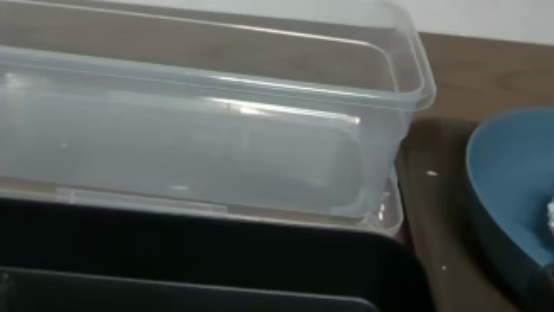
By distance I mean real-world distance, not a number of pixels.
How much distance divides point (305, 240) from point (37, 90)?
166 millimetres

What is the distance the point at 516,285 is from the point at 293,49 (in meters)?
0.214

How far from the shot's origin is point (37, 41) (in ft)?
1.334

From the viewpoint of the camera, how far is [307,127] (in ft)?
0.992

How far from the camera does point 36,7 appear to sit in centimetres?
39.1

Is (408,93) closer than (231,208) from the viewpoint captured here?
Yes

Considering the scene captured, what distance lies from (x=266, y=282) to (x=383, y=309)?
0.207ft

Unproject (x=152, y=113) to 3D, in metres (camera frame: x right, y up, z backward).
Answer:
(-0.069, 0.023, -0.300)

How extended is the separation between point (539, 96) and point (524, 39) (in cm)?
13.4

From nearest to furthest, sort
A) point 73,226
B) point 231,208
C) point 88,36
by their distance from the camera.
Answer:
point 73,226, point 231,208, point 88,36

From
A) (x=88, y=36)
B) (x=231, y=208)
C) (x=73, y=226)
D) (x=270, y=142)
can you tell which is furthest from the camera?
(x=88, y=36)

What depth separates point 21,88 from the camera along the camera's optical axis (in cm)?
29.6

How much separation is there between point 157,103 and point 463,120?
11.14 inches

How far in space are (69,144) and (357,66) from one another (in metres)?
0.207

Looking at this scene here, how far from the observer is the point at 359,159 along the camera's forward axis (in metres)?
0.318

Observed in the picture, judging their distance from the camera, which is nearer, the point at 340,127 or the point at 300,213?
the point at 340,127

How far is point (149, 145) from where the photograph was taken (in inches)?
12.56

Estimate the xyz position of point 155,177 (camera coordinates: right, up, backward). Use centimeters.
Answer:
(-7.4, -1.3, -33.6)

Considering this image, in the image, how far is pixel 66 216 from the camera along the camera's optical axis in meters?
0.282

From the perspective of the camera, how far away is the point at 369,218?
0.352m

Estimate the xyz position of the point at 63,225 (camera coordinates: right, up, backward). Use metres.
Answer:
(-0.110, -0.035, -0.283)

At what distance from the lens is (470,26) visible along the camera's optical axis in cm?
61.6

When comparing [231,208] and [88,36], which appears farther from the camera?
[88,36]
